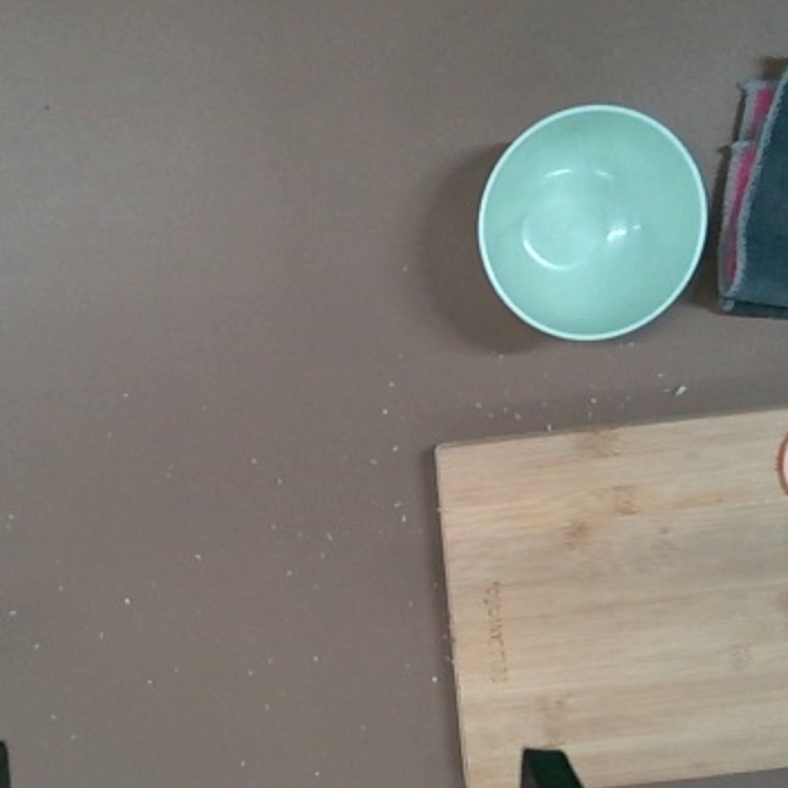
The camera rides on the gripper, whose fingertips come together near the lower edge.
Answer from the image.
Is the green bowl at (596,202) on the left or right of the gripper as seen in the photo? right
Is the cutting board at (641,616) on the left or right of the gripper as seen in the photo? right
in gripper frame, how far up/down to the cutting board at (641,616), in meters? 0.084 down
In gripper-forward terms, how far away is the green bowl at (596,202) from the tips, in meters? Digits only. 0.341
